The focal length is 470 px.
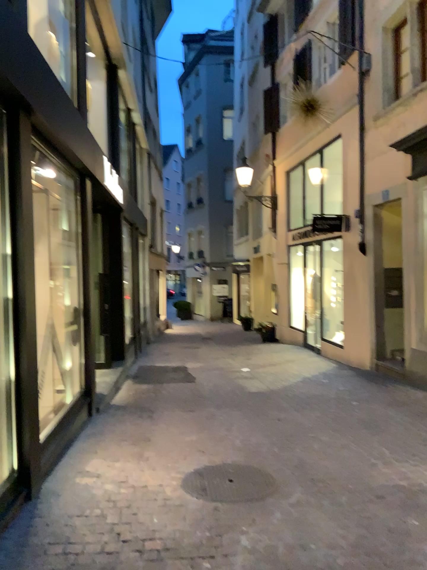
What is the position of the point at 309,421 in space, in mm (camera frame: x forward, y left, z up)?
(4707, -961, -1412)

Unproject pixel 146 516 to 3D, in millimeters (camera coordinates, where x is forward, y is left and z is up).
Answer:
(2826, 393, -1419)

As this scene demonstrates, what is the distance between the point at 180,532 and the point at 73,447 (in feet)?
5.50

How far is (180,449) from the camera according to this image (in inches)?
159

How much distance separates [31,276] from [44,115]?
44.4 inches

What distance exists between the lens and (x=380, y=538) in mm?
2533

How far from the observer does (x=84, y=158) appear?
4035 mm

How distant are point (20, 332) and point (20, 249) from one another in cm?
52

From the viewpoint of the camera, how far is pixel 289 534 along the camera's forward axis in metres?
2.61

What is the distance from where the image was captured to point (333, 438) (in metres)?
4.25

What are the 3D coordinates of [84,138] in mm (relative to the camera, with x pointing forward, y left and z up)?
(3961, 1073, 1177)

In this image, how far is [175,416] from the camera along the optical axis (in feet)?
16.1

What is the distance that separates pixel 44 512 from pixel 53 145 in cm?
266

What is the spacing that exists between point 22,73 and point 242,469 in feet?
9.80

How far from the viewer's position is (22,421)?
2.99 m

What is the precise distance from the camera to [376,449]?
3967 millimetres

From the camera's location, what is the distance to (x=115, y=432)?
14.5ft
